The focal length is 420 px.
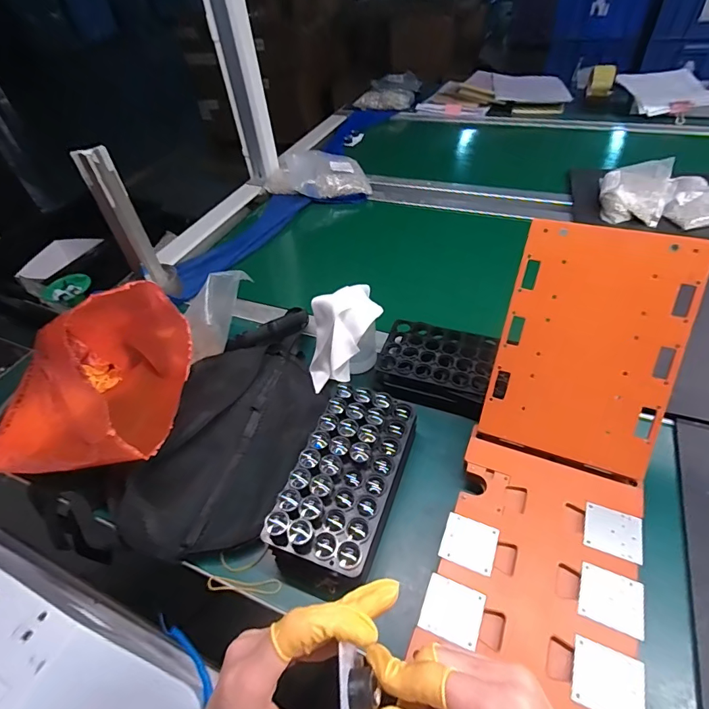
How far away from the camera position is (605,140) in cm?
114.5

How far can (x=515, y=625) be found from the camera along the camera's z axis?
344 millimetres

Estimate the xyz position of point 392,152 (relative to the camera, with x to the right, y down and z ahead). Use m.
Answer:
(0.126, -0.662, 1.363)

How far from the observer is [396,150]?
53.55 inches

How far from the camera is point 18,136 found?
1.446 meters

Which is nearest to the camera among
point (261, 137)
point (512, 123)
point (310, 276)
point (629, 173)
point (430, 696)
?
point (430, 696)

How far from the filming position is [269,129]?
0.986 m

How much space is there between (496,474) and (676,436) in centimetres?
22.7

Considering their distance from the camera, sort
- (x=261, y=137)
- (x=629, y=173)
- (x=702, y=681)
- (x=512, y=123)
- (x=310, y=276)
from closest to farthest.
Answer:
(x=702, y=681)
(x=629, y=173)
(x=261, y=137)
(x=310, y=276)
(x=512, y=123)

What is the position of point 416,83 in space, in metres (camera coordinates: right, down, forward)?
(0.215, -0.938, 1.442)

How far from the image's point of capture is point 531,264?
433mm

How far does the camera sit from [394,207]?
964 mm

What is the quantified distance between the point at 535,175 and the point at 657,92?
1.109ft

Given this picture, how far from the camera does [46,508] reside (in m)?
0.509

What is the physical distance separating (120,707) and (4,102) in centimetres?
166.0

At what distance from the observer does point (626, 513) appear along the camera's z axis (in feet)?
1.296

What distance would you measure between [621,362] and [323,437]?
12.12 inches

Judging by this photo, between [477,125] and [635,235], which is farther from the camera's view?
[477,125]

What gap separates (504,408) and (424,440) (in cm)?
10.6

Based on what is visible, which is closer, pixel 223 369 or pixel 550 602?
pixel 550 602

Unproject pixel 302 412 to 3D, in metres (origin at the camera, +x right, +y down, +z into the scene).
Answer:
(-0.067, 0.076, 0.541)

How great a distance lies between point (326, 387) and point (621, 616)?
1.241 ft

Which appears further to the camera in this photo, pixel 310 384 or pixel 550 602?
pixel 310 384
